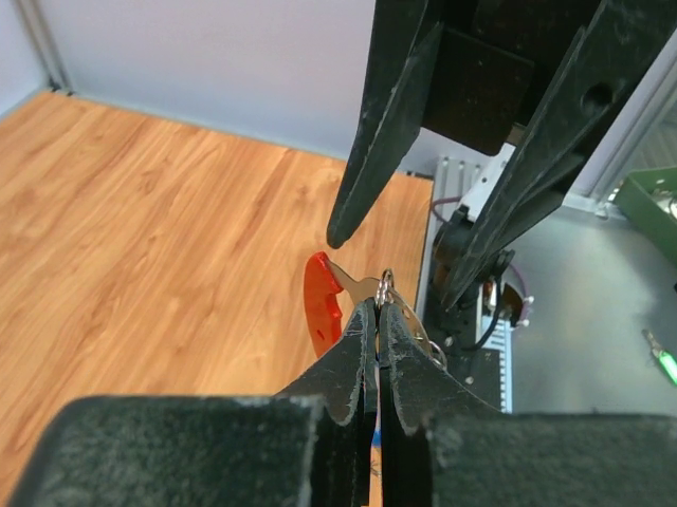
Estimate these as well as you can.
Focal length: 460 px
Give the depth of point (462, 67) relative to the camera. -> The camera is 6.7 inches from point (462, 67).
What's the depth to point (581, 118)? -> Somewhere near 5.2 inches.
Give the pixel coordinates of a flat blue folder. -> I don't see a flat blue folder.
